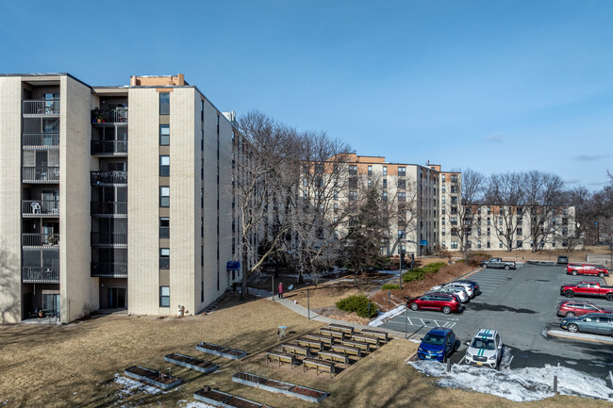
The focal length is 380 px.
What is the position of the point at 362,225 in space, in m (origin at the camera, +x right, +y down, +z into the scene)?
(6.47, 2.50, 44.34)

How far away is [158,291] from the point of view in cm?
2873

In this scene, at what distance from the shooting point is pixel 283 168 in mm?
37375

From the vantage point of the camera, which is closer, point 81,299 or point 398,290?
point 81,299

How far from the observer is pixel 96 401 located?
15.3m

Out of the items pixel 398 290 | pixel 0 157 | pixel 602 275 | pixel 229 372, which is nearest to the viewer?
pixel 229 372

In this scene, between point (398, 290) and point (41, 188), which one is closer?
point (41, 188)

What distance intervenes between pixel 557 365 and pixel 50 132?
3526 cm

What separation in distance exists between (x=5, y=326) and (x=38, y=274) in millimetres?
3888

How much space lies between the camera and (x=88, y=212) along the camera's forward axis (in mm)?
28969

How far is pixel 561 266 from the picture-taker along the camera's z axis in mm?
59719

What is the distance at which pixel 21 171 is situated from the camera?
89.3ft

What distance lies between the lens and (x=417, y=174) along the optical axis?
2864 inches

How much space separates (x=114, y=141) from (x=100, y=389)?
62.6 ft

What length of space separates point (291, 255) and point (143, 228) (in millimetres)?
20516

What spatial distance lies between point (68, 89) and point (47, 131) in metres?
3.92

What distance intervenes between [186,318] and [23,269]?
11.8 meters

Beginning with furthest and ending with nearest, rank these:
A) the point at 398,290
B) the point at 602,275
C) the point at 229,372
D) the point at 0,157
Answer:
the point at 602,275 → the point at 398,290 → the point at 0,157 → the point at 229,372

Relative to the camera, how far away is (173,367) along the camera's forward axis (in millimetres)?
18844

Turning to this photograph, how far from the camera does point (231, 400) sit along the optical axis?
581 inches

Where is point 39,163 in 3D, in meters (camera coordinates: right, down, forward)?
(-19.63, -2.98, 28.25)

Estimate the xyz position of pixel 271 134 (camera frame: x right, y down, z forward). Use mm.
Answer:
(-3565, -7034, 38781)

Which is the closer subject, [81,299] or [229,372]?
[229,372]
